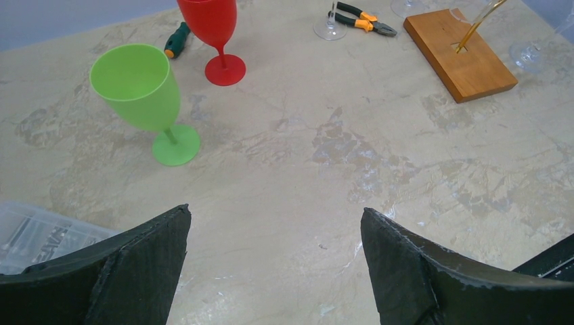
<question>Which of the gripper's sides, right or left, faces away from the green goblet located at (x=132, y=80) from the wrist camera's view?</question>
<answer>right</answer>
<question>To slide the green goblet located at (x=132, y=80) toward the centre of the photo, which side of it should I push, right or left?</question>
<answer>left</answer>
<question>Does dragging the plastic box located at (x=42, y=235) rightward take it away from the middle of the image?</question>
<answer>no</answer>
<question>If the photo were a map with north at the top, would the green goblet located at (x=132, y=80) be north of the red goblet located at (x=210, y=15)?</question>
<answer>no</answer>
